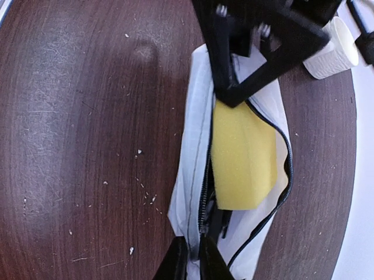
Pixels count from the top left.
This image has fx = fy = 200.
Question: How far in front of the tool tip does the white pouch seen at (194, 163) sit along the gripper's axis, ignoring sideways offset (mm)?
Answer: 21

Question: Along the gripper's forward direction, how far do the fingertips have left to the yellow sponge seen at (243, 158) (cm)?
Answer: 4

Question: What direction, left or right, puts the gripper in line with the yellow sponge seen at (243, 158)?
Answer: right

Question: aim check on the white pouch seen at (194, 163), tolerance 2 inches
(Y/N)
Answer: Y

